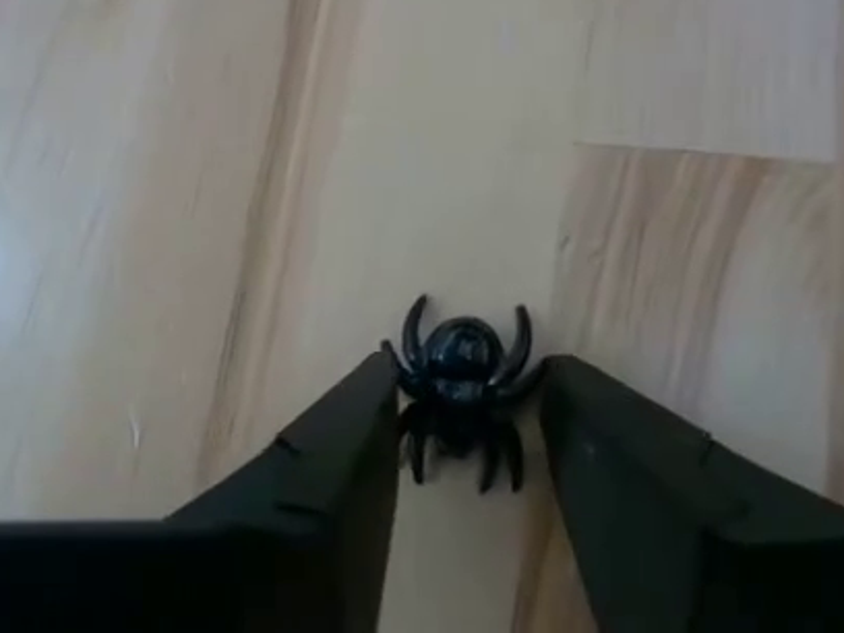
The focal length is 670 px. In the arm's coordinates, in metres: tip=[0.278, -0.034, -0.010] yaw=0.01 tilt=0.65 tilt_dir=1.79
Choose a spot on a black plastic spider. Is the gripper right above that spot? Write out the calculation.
Black plastic spider: pixel (458, 385)
Going straight down, the gripper lands at: (475, 383)
Gap right in the picture: about -0.003 m
Gap up in the picture: about 0.000 m
Picture right, in the arm's axes = (cos(yaw), sin(yaw)) = (cos(0.01), sin(0.01)) = (1.000, 0.010)
Picture up, in the arm's axes = (-sin(yaw), cos(yaw)) = (-0.010, 1.000)
Move = gap right * picture right + gap up * picture up = -0.003 * (1.000, 0.010) + 0.000 * (-0.010, 1.000) = (-0.003, 0.000) m
New position = tip + move = (0.278, -0.034) + (-0.003, 0.000) = (0.275, -0.034) m
Distance to move = sqrt((-0.003)^2 + 0.000^2) = 0.003 m
Lined up (within 0.02 m)? 0.003 < 0.02, so yes
